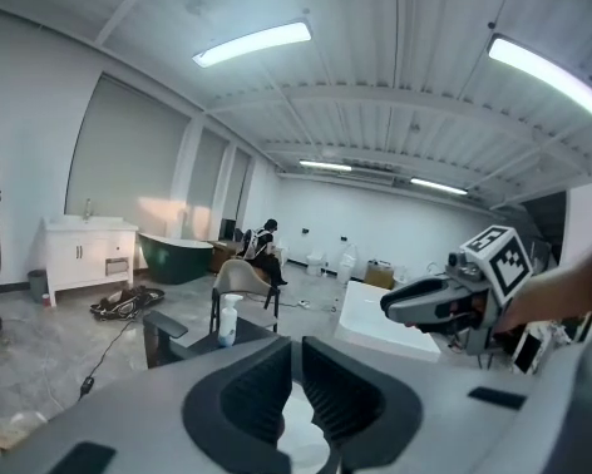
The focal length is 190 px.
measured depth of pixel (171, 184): 3.772 meters
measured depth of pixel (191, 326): 2.105 meters
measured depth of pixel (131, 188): 2.973 meters
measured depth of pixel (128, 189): 2.930 meters
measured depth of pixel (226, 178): 5.019 meters
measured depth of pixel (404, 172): 4.686 meters
